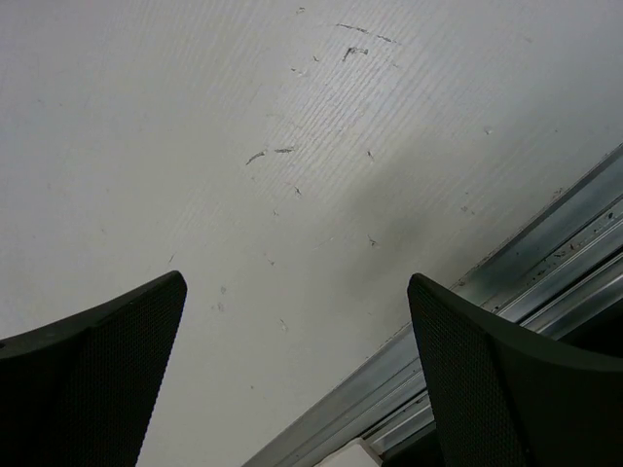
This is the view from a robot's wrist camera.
Question: What's the camera depth reading for point (386, 440) (meters)?
Answer: 0.253

Question: how far is point (431, 425) from point (43, 285) in real life
Report lengths in meters.
Answer: 0.382

Question: What is the Euclidean distance between point (604, 98) and point (441, 311) (meters)?
Answer: 0.129

Question: Along the viewing direction, how far away is point (43, 285) (meters)?
Answer: 0.381

Question: distance from camera to point (489, 107) (meters)?
Answer: 0.180

Question: Find the distance between point (441, 311) and the camera. Report lengths in meters.
Answer: 0.113

Question: Range to point (431, 425) (meters)?
Answer: 0.231

